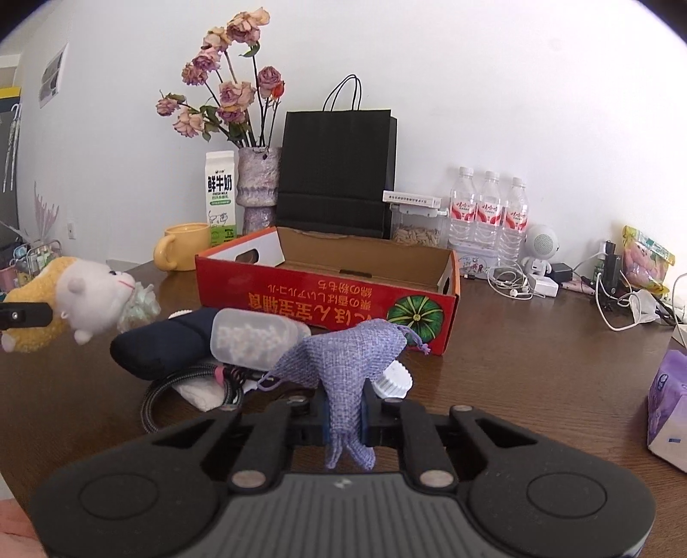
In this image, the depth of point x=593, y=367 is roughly 31.8 centimetres.
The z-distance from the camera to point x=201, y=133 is 62.6 centimetres.
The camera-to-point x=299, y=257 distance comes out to 59.0 centimetres.
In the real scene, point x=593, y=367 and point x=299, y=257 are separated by 51.9 centimetres, point to point.
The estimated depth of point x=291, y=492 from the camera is 5.1 centimetres.
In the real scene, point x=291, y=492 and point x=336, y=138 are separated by 70.0 centimetres, point to point.
